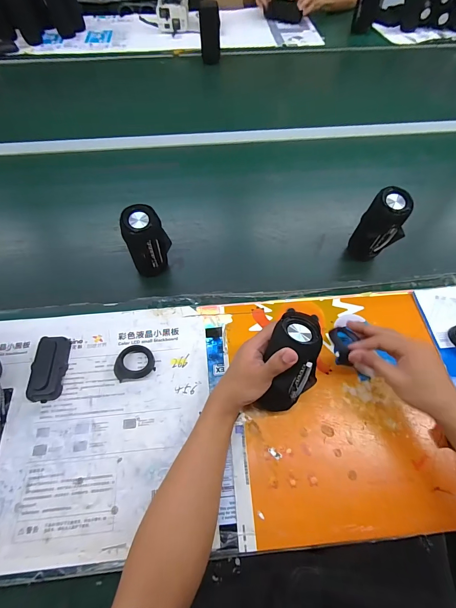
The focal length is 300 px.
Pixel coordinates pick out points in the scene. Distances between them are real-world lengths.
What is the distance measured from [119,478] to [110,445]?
4.9 centimetres

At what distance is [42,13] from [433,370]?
1705 millimetres

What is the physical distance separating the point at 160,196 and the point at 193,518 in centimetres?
79.0

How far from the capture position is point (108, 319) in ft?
1.82

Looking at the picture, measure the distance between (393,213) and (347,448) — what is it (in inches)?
15.60

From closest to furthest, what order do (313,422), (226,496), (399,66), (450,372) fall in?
(226,496) → (313,422) → (450,372) → (399,66)

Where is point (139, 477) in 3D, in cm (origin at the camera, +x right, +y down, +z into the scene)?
(-12.9, 25.2, 43.3)

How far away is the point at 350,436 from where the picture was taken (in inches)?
18.27

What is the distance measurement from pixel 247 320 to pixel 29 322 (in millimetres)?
414

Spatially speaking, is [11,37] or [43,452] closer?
[43,452]

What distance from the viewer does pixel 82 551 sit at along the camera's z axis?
1.282 feet

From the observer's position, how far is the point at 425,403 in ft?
1.32

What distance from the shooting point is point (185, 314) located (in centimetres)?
56.5

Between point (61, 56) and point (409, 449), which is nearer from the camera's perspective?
point (409, 449)

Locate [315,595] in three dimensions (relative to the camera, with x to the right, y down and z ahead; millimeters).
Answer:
(118, 397, 407)

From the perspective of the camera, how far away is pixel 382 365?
0.43m

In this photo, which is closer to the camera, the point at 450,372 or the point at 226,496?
the point at 226,496

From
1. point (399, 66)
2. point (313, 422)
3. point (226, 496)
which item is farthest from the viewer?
point (399, 66)

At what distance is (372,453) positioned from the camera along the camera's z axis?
0.45 metres

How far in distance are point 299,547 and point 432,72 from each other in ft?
5.37

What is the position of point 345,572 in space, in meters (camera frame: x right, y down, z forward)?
(0.166, 0.383, 0.426)

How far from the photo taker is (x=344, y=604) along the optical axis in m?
0.40

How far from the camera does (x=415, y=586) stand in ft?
1.43
